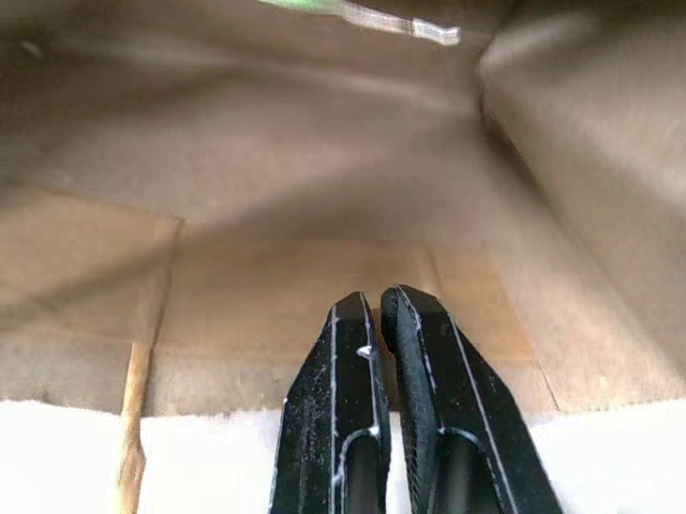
Of the surface at x=209, y=471 and the surface at x=345, y=88, is the latter farther from the camera? Answer yes or no.
yes
Tell me how far it is between the surface at x=209, y=471 and the surface at x=59, y=304. (in centimetres)
5.4
nearer the camera? the surface at x=59, y=304 or the surface at x=207, y=134
surface at x=59, y=304
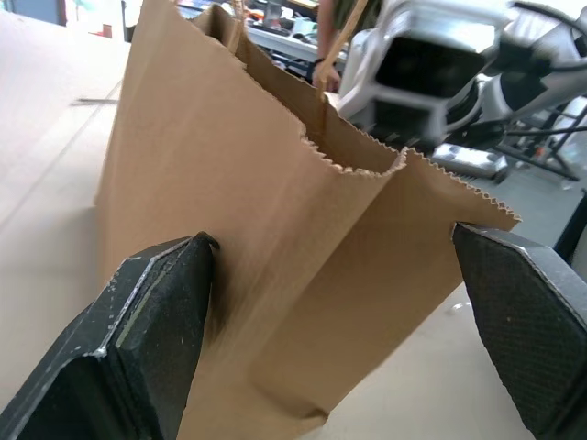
Of the surface at x=32, y=248 and the surface at x=241, y=170, is the latter farther from the camera? Answer yes or no.
no
Tell me how far it is between the surface at x=486, y=334 and the surface at x=244, y=139. (in centimetres)
7.3
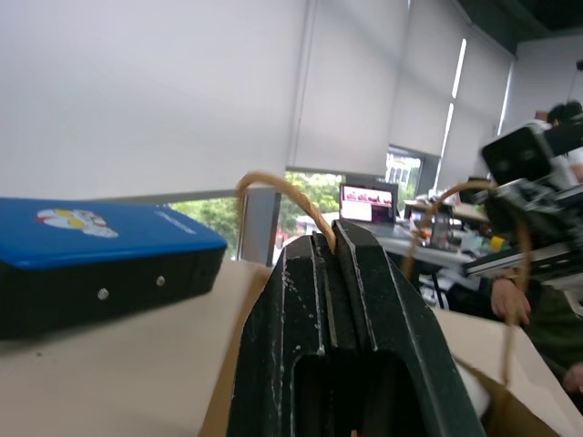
Of the surface at x=257, y=312 and the surface at x=112, y=283, is the latter farther from the camera? Answer yes or no.
yes
Tell me how far it is between the surface at x=68, y=207 and the surface at x=207, y=251. (in centimetres)
20.8
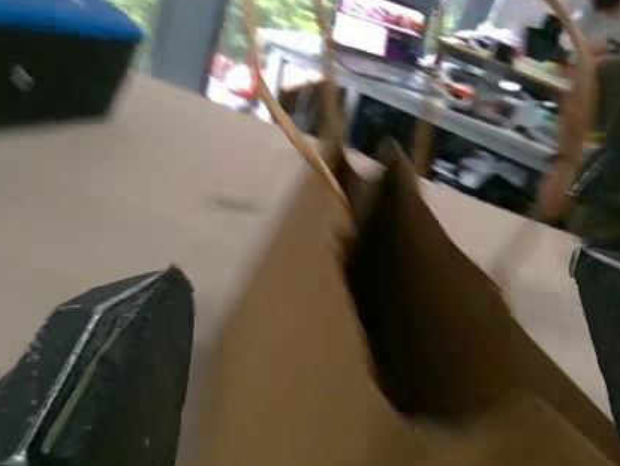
Of the surface at x=114, y=363 and the surface at x=611, y=138, is the latter farther from the camera? Answer yes or no.
yes
Tell me how far it is between the surface at x=8, y=400 and the surface at x=155, y=295. (in centimetres)
2.5
